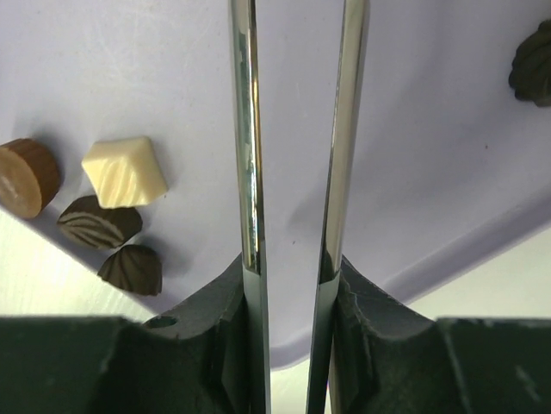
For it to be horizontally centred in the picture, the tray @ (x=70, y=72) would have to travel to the right.
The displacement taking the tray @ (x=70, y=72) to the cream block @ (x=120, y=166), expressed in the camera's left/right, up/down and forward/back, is 2.0 centimeters right, 3.7 centimeters down and 0.2 centimeters forward.
